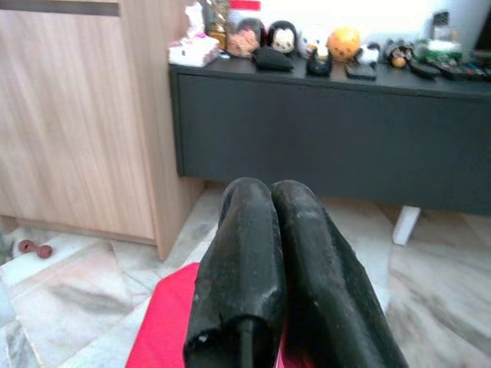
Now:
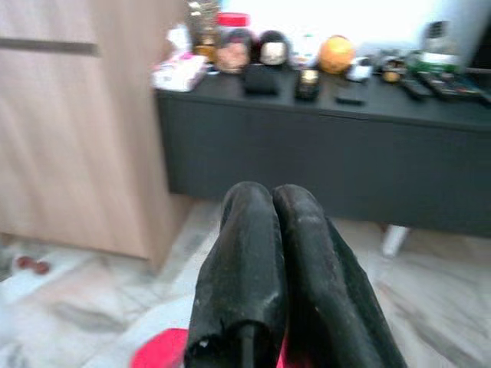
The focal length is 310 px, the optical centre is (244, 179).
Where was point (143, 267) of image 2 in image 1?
[150, 252]
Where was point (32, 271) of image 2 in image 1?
[34, 254]
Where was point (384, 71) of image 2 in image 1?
[393, 57]
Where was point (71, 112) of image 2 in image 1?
[88, 77]
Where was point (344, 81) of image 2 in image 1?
[355, 64]
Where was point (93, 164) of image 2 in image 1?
[106, 134]
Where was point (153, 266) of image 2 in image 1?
[161, 251]
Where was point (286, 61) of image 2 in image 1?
[296, 49]
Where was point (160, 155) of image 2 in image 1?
[171, 133]
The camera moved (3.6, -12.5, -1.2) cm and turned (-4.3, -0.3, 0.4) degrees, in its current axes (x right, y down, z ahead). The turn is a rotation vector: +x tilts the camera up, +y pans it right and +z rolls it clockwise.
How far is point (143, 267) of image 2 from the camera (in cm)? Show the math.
Match in image 1: (150, 252)
Lens distortion: small
With the camera's turn undone = (150, 252) rotated by (4.3, 0.3, -0.4) degrees = (154, 228)
Disparity in y = 228 − 267 = -39 px
Pixels from centre = 228 − 179 = 49 px
Depth = (focal length × move down − pixels from centre × move ahead) / disparity = (310 × (-12.5) − 49 × (-1.2)) / (-39) = (-3875 − (-58.8)) / (-39) = -3816.2 / (-39) = 97.9 cm
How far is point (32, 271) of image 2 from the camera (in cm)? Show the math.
Match in image 1: (34, 254)
Lens distortion: small
With the camera's turn undone = (34, 254) rotated by (4.3, 0.3, -0.4) degrees = (40, 231)
Disparity in y = 231 − 271 = -40 px
Pixels from centre = 231 − 179 = 52 px
Depth = (focal length × move down − pixels from centre × move ahead) / disparity = (310 × (-12.5) − 52 × (-1.2)) / (-40) = (-3875 − (-62.4)) / (-40) = -3812.6 / (-40) = 95.3 cm
